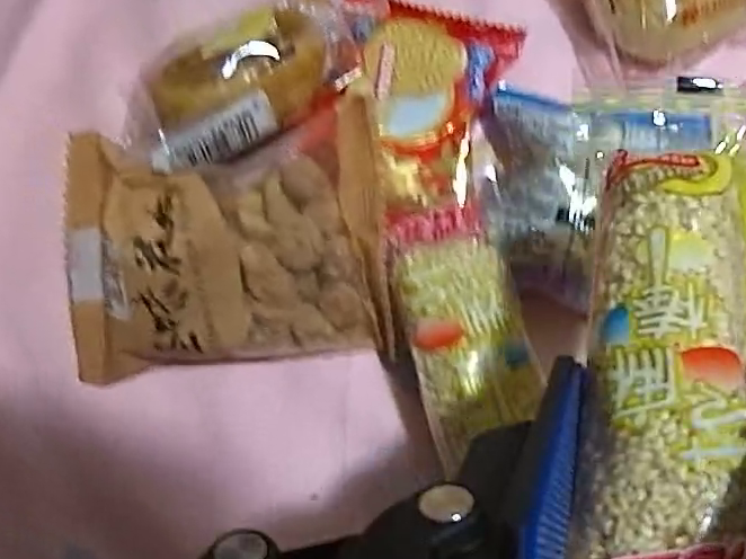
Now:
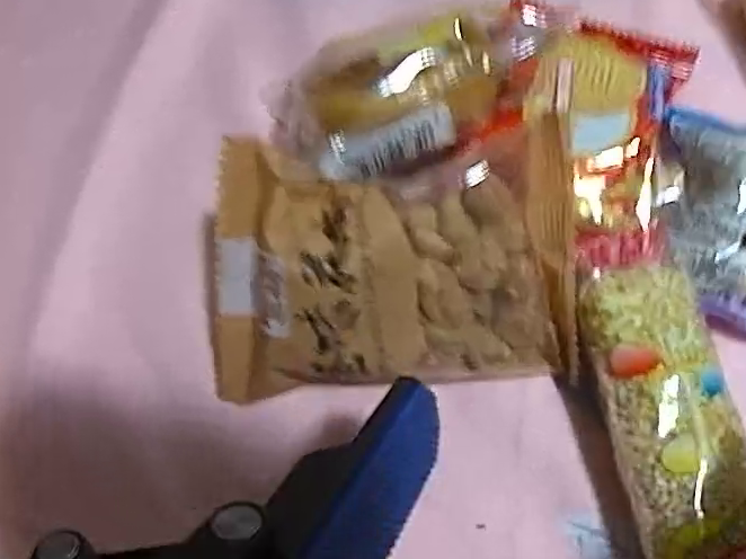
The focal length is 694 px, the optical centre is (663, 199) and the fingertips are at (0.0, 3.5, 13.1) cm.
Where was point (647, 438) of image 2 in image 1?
[452, 408]
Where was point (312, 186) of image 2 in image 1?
[145, 176]
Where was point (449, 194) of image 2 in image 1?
[271, 178]
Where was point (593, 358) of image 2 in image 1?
[406, 332]
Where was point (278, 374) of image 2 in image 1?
[126, 355]
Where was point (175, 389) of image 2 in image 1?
[43, 375]
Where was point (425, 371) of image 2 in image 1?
[254, 348]
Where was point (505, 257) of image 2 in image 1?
[321, 237]
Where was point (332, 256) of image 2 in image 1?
[161, 241]
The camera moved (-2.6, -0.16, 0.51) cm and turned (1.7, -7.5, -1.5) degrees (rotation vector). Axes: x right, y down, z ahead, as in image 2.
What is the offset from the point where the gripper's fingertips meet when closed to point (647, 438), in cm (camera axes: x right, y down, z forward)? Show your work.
Same point in image 1: (452, 408)
Lens distortion: too large to triangulate
Depth by eye ~ 14.6 cm
Right of the camera ~ -0.3 cm
Down from the camera ~ 5.2 cm
From the fingertips = (right, down, depth) - fingertips = (-0.3, 5.2, 14.6) - (0.0, 3.5, 13.1) = (-0.3, 1.7, 1.5) cm
Would the fingertips close on that exact spot? no
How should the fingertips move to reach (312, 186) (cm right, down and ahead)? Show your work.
Same point in image 1: (145, 176)
Lens distortion: too large to triangulate
Depth by eye ~ 13.6 cm
Right of the camera ~ -7.6 cm
Down from the camera ~ -0.3 cm
From the fingertips = (right, down, depth) - fingertips = (-7.6, -0.3, 13.6) - (0.0, 3.5, 13.1) = (-7.6, -3.8, 0.5) cm
Would the fingertips close on that exact spot? no
